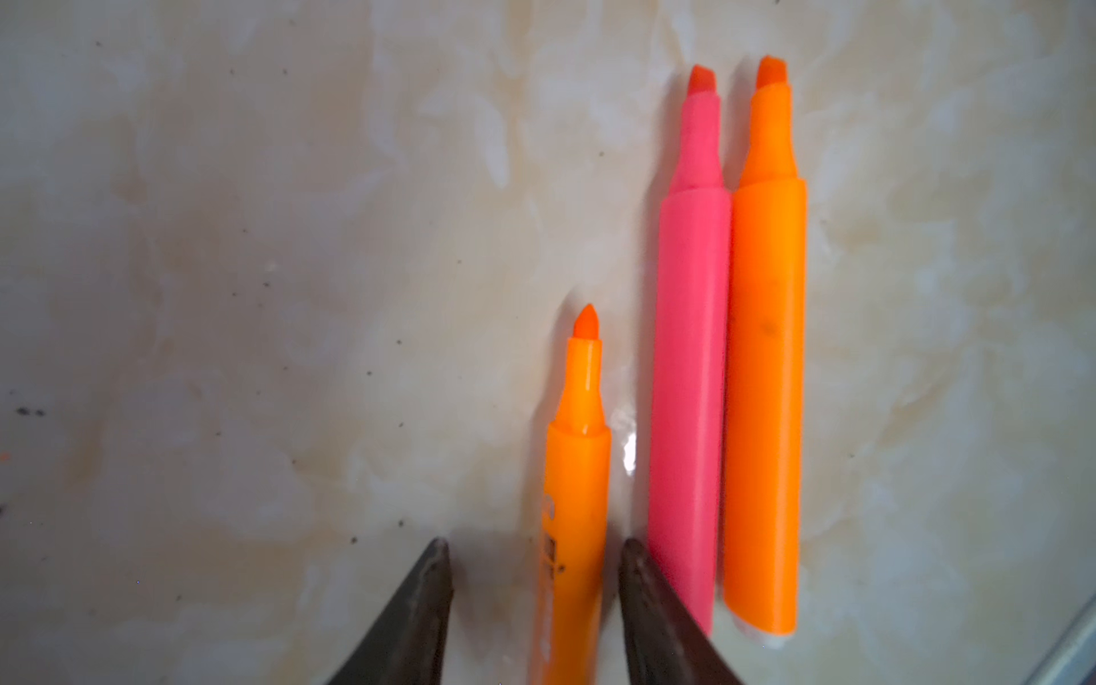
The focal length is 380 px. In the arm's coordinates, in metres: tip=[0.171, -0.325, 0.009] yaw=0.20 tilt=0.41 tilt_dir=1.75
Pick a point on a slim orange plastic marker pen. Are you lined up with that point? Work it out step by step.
Slim orange plastic marker pen: pixel (578, 474)
Spot straight below the gripper: (530, 563)
Offset right in the picture ≈ 0.011 m
Offset up in the picture ≈ 0.023 m
Picture right, in the arm's axes = (cos(yaw), sin(yaw)) = (cos(0.20), sin(0.20)) = (0.980, 0.199)
Picture up, in the arm's axes = (-sin(yaw), cos(yaw)) = (-0.199, 0.980)
Move = offset right × picture right + offset up × picture up = 0.011 × (0.980, 0.199) + 0.023 × (-0.199, 0.980) = (0.006, 0.025) m
Goal = tip + move = (0.171, -0.325) + (0.006, 0.025) = (0.177, -0.300) m
Distance to move = √(0.006² + 0.025²) = 0.026 m
Lined up (within 0.02 m)? 0.026 ≥ 0.02, so no
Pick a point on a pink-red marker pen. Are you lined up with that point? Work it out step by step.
Pink-red marker pen: pixel (688, 386)
Spot straight below the gripper: (530, 563)
Offset right in the picture ≈ 0.036 m
Offset up in the picture ≈ 0.042 m
Picture right, in the arm's axes = (cos(yaw), sin(yaw)) = (cos(0.20), sin(0.20)) = (0.980, 0.199)
Picture up, in the arm's axes = (-sin(yaw), cos(yaw)) = (-0.199, 0.980)
Move = offset right × picture right + offset up × picture up = 0.036 × (0.980, 0.199) + 0.042 × (-0.199, 0.980) = (0.027, 0.048) m
Goal = tip + move = (0.171, -0.325) + (0.027, 0.048) = (0.198, -0.277) m
Distance to move = √(0.027² + 0.048²) = 0.055 m
Lined up (within 0.02 m)? 0.055 ≥ 0.02, so no
